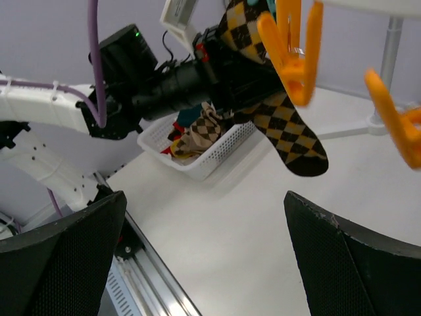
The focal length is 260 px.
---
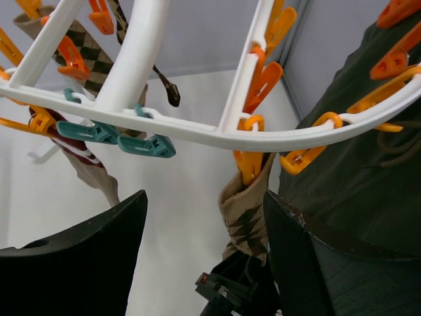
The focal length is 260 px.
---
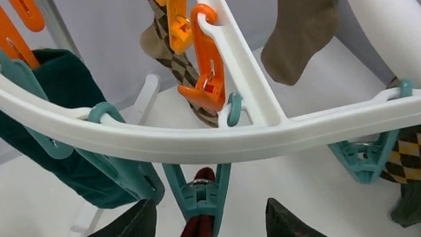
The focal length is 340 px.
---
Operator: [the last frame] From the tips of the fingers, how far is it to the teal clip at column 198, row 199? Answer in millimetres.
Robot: 6 millimeters
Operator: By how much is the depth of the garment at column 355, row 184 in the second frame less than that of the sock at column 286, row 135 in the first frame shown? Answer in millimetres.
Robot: 101 millimeters
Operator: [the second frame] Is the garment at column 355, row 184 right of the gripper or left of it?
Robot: right
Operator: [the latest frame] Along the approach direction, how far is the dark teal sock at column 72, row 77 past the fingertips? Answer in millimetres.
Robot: 107 millimeters
